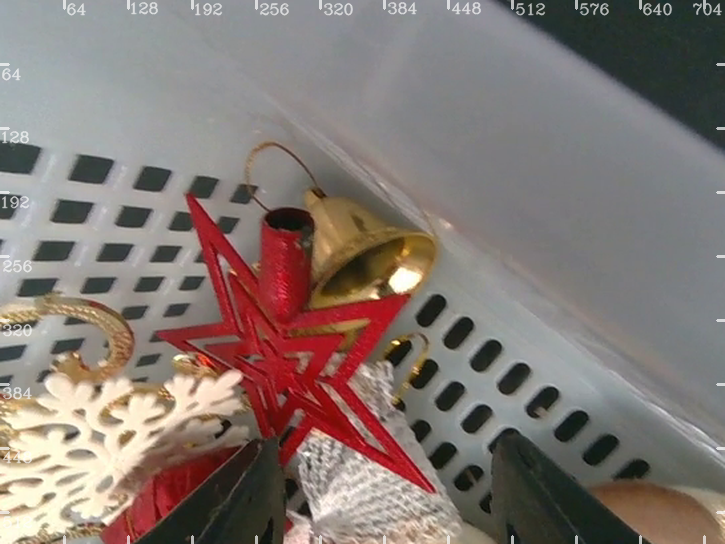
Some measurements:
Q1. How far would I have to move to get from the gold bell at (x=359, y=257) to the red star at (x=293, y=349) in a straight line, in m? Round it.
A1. 0.03 m

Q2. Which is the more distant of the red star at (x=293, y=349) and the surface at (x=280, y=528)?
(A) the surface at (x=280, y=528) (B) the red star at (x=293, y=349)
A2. B

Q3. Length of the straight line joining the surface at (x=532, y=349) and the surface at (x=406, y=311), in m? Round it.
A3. 0.04 m

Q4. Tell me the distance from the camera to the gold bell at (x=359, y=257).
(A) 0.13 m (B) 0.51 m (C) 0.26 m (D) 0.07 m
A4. A

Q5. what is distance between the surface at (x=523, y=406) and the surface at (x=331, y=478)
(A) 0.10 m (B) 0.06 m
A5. B

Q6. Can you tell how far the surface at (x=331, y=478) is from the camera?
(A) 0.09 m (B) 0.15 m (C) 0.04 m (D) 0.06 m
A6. B

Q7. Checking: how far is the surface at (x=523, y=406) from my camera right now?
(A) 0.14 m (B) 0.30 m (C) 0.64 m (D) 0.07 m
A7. A

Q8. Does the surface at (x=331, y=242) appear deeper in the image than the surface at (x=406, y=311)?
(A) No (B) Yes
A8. A

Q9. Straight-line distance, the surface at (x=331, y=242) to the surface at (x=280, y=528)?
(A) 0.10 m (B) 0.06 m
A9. B

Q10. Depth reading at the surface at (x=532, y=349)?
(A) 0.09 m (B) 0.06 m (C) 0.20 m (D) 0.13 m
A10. D

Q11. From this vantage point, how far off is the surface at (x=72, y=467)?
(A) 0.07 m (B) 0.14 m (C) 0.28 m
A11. B

